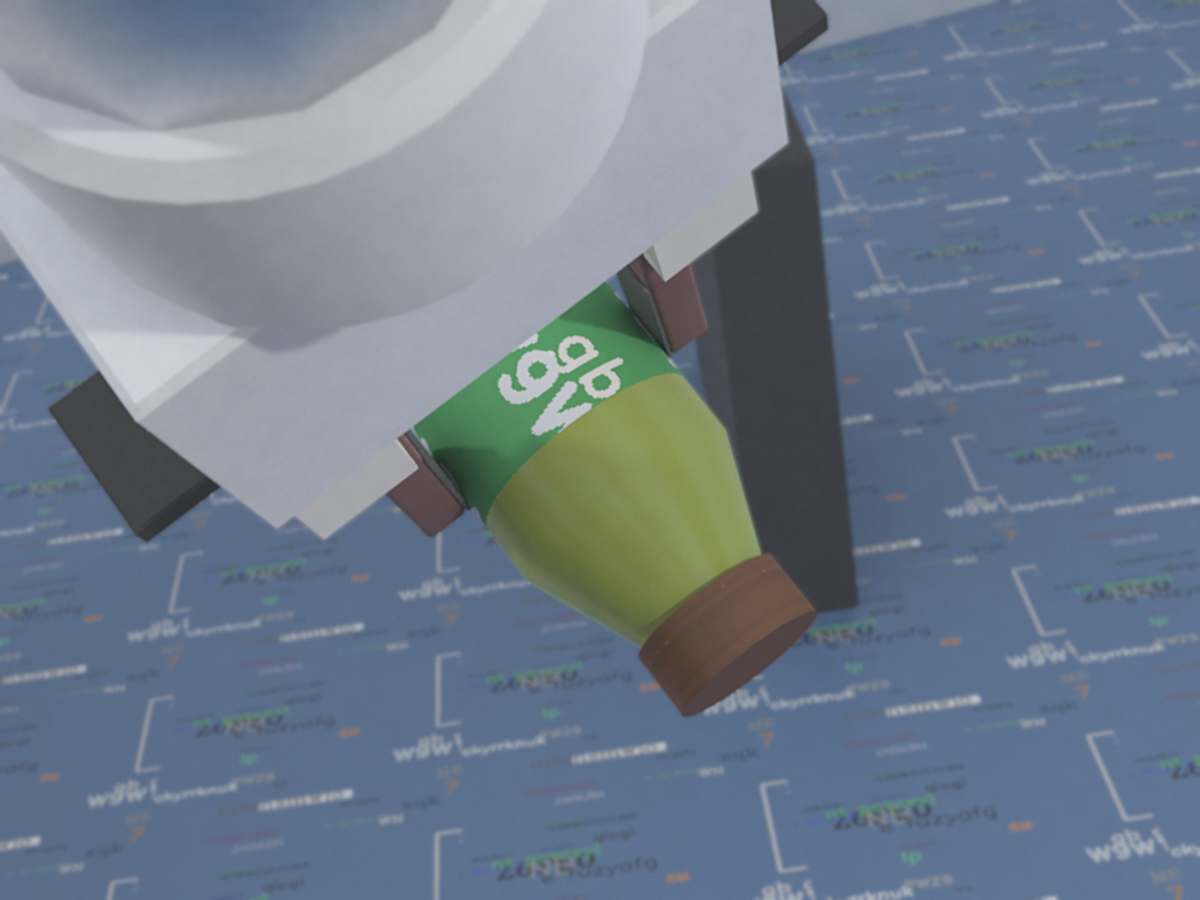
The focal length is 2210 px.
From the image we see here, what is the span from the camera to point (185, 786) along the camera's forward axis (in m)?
1.817

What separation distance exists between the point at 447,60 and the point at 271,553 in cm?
197.7

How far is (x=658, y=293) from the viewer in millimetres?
372

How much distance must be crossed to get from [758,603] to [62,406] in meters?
0.129

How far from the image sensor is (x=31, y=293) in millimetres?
2845

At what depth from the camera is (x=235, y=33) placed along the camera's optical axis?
18.1 centimetres

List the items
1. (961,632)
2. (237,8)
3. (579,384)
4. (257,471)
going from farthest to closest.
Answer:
(961,632), (579,384), (257,471), (237,8)

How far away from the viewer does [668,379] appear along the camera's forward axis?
15.43 inches

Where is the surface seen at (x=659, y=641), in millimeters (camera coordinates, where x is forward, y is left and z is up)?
(382, -10, -33)

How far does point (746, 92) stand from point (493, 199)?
0.065 meters

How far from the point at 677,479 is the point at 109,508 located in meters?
1.968

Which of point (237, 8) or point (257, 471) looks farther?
point (257, 471)

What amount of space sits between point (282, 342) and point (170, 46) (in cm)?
6.9

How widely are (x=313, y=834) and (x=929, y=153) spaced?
1.455 meters

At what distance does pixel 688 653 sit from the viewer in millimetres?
379

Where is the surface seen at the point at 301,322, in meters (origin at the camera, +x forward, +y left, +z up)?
(0.235, 0.032, 0.014)

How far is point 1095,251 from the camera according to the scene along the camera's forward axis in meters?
2.503

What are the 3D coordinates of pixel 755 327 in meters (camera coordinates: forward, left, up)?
(1.783, -0.125, 0.099)

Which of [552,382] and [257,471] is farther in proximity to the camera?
[552,382]

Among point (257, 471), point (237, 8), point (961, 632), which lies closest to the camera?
point (237, 8)

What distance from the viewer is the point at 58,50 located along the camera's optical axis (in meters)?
0.185

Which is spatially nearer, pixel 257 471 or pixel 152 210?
pixel 152 210

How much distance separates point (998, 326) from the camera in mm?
2367
